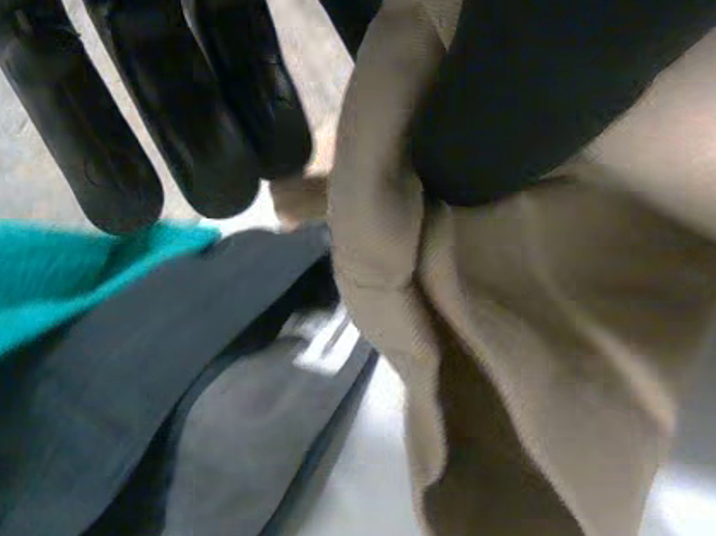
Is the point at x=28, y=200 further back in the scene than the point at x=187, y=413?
yep
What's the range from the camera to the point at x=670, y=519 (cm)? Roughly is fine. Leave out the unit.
15
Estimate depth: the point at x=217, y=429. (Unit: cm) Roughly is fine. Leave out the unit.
20
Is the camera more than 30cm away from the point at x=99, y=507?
nope
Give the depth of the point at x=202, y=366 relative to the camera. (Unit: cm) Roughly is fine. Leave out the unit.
22
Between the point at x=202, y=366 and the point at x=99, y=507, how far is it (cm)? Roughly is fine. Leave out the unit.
5
